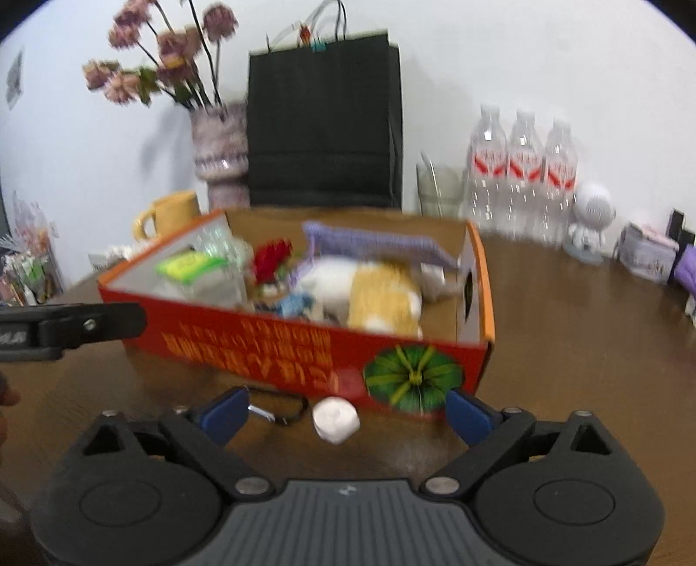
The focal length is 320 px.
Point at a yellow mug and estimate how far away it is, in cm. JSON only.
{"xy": [170, 213], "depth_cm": 49.5}
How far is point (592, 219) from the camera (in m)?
0.408
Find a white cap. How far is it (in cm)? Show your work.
Pixel: (334, 417)
Opposite edges: (320, 401), (349, 437)
Size in the image = √((349 − 320)² + (437 − 401)²) = 46 px
Real size ≈ 3.0 cm
Distance from the camera = focal length × real size ÷ size in the image = 320 × 3.0 ÷ 46 = 20.9 cm
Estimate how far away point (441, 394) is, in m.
0.184
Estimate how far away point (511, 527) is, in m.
0.041
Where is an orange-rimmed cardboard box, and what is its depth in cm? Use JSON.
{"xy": [315, 360], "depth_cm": 19.5}
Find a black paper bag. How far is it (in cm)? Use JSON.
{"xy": [325, 126], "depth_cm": 43.8}
